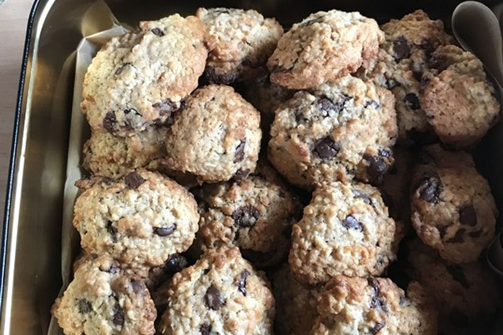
(1) Tell me the actual length of the cookie at [408, 70].
Solution: 6.2 centimetres
(2) Does the width of the chocolate chip at [429, 187] exceed 3 centimetres?
Solution: no
